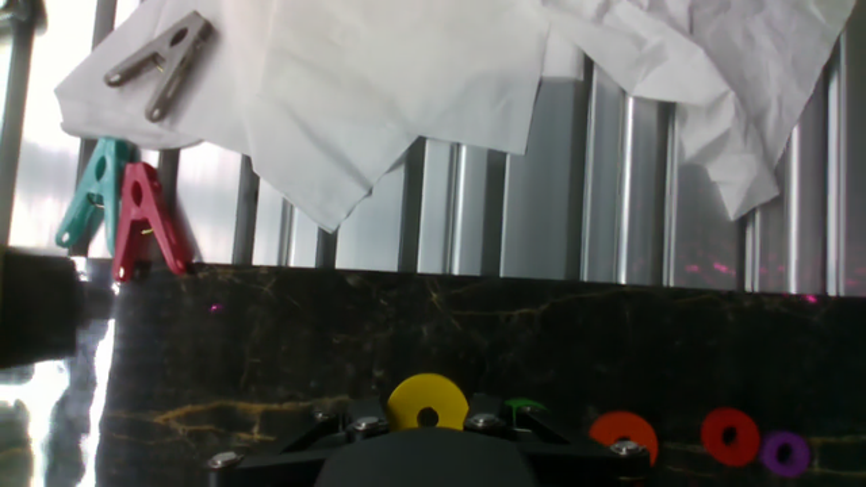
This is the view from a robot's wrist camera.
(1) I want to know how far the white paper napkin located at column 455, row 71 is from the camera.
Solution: It's 29.7 cm away.
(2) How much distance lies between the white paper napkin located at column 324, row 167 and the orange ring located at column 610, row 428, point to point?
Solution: About 18.0 cm apart.
